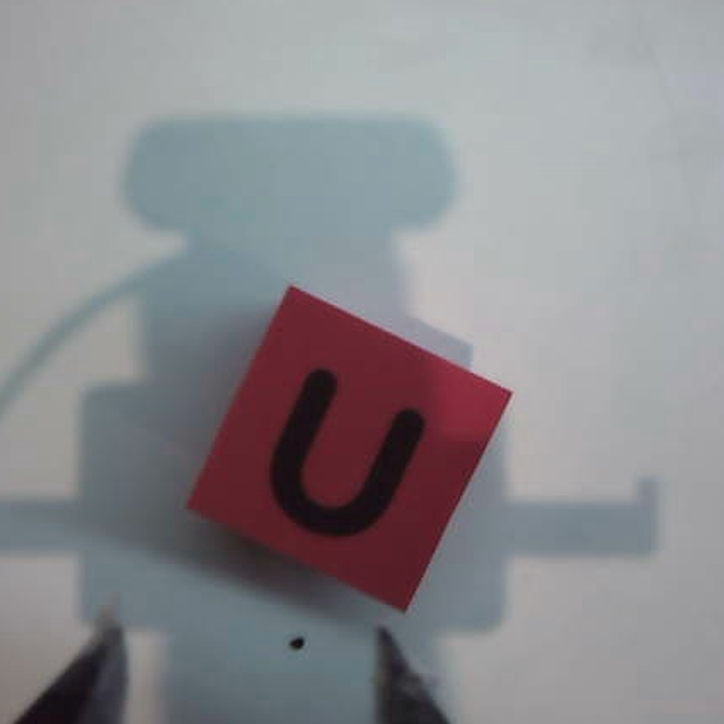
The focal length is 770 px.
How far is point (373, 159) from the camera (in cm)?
20.6
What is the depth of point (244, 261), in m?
0.21
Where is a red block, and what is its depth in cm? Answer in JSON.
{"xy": [353, 438], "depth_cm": 15.5}
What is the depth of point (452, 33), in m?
0.21
